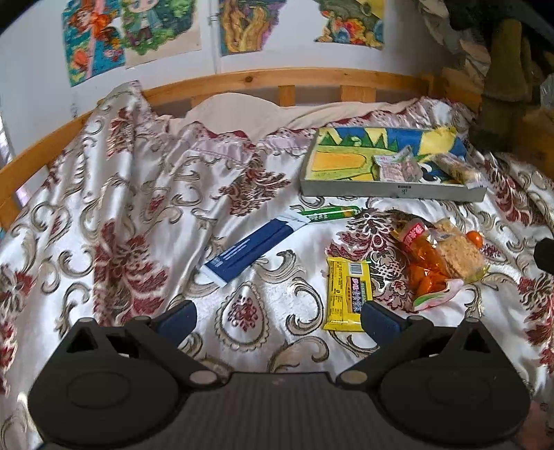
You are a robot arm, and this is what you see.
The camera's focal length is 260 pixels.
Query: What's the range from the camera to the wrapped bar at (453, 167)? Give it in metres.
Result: Relative to the camera, the wrapped bar at (453, 167) sits at a depth of 0.382 m.
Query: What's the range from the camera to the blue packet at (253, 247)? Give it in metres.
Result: Relative to the camera, the blue packet at (253, 247) sits at a depth of 0.336 m.
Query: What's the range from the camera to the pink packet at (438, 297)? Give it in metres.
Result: Relative to the camera, the pink packet at (438, 297) sits at a depth of 0.241 m.
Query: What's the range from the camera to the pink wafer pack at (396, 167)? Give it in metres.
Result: Relative to the camera, the pink wafer pack at (396, 167) sits at a depth of 0.460 m.
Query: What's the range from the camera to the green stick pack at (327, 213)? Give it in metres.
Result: Relative to the camera, the green stick pack at (327, 213) sits at a depth of 0.392 m.
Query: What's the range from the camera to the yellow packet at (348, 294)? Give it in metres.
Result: Relative to the camera, the yellow packet at (348, 294) sits at a depth of 0.276 m.
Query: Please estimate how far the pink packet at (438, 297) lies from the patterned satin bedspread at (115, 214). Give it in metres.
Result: The patterned satin bedspread at (115, 214) lies at a distance from the pink packet at (438, 297) of about 0.413 m.
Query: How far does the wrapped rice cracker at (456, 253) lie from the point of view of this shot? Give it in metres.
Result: Measured from the camera, the wrapped rice cracker at (456, 253) is 0.289 m away.
